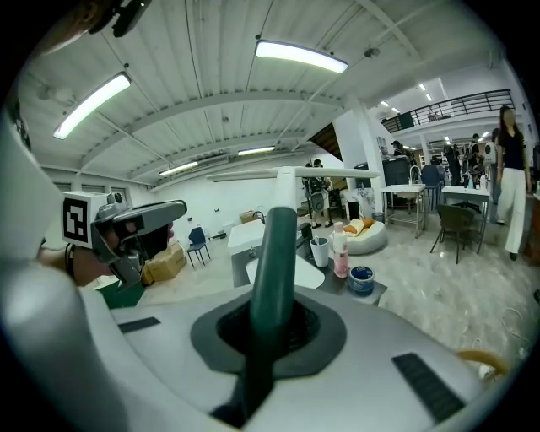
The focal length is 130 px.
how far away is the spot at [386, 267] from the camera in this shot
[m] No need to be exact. about 1.2 m
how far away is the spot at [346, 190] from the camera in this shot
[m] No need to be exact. about 3.4 m
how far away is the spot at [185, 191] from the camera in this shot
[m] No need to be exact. about 4.3 m
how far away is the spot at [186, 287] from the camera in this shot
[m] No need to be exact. about 1.9 m
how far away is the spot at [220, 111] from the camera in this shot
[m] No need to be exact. about 1.9 m
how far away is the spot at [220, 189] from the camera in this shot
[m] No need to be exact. about 4.7 m
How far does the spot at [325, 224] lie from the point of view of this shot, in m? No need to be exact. about 3.2 m
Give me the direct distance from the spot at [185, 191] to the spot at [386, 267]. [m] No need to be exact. about 5.9 m
